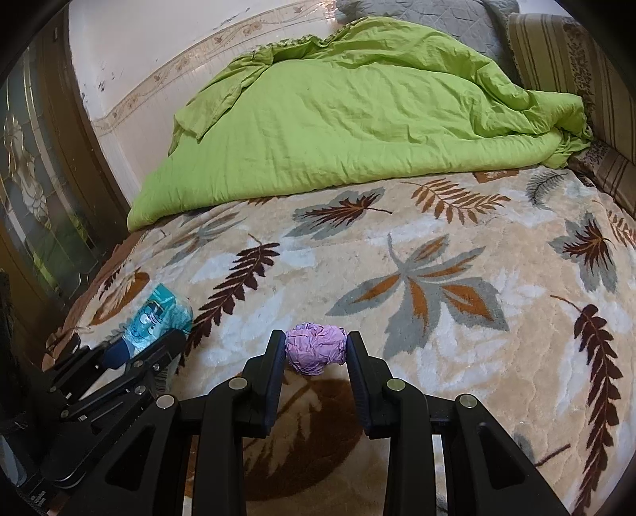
How far away does the purple wad at [315, 352] sit from the point where this was shot, in centimeters?
Maybe 11.1cm.
Range to the bed at [457, 246], in centimeters?
Maybe 23.2cm.
i need the depth for the spot at pixel [294, 156]
Measure in centimeters.
The depth is 42.3cm.
Compared with the spot at pixel [470, 93], is the spot at pixel [123, 341] closer to the camera?
Yes.
Compared with the spot at pixel [406, 211], is the spot at pixel [215, 366] farther from the camera?
No.
